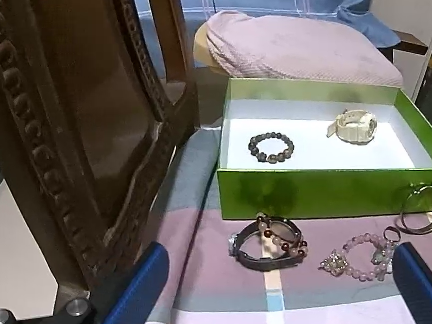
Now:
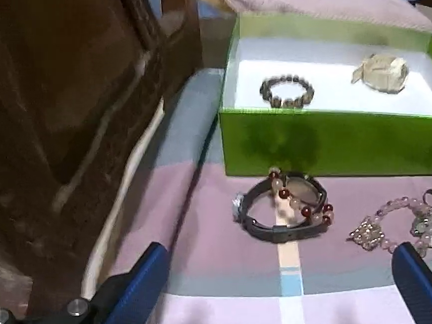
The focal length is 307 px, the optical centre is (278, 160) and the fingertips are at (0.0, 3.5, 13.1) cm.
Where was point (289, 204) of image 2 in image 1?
[272, 241]
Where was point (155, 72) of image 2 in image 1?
[165, 138]
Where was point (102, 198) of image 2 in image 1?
[132, 237]
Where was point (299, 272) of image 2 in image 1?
[281, 293]
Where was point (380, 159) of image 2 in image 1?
[348, 204]
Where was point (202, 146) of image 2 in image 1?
[202, 195]
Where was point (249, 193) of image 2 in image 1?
[241, 233]
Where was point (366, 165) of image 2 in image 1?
[335, 209]
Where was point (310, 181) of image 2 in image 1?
[288, 223]
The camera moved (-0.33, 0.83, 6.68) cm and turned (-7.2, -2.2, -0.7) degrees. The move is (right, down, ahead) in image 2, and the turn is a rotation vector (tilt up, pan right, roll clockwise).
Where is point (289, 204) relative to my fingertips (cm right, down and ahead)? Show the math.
In image 1: (272, 241)
Lens distortion: small
Corrected for the turn = (272, 241) rotated by (7.2, 2.2, 0.7) degrees = (283, 201)
Parallax in x = 283 - 289 = -6 px, too small to triangulate
Depth by eye ≈ 24.9 cm
Right of the camera = (x - centre x) × depth / focal length = (289 - 278) × 24.9 / 307 = 0.9 cm
Down from the camera = (y - centre y) × depth / focal length = (204 - 160) × 24.9 / 307 = 3.6 cm
Offset = (right, down, depth) - fingertips = (0.9, 3.6, 24.9) - (0.0, 3.5, 13.1) = (0.9, 0.1, 11.8) cm
Would closing now pinch that exact spot? no
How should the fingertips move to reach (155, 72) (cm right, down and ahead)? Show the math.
In image 1: (165, 138)
Lens distortion: too large to triangulate
Depth by eye ≈ 22.0 cm
Right of the camera ≈ -9.7 cm
Down from the camera ≈ -6.9 cm
Offset = (right, down, depth) - fingertips = (-9.7, -6.9, 22.0) - (0.0, 3.5, 13.1) = (-9.7, -10.4, 8.9) cm
Would closing now pinch that exact spot? no
